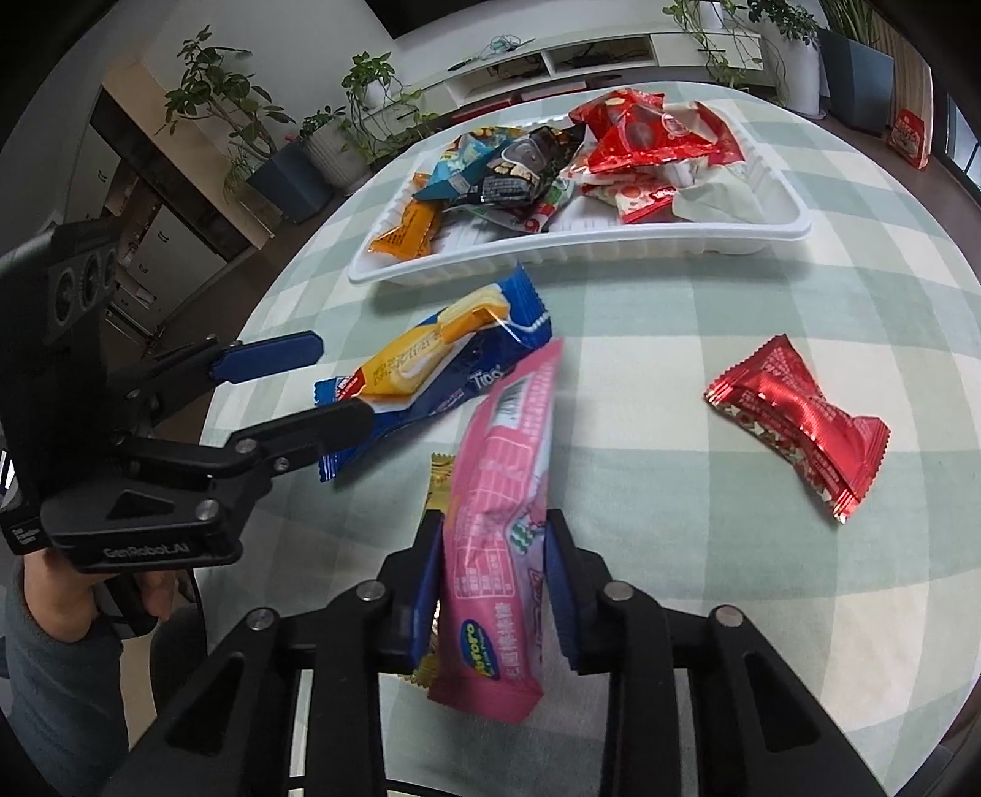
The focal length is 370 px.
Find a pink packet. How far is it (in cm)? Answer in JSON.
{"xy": [488, 674], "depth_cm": 8.0}
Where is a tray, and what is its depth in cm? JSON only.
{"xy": [587, 230], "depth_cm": 15.2}
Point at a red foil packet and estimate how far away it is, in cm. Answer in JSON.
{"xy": [771, 394], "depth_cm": 10.6}
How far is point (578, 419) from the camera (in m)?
0.148
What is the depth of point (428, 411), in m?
0.167
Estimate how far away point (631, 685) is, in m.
0.049
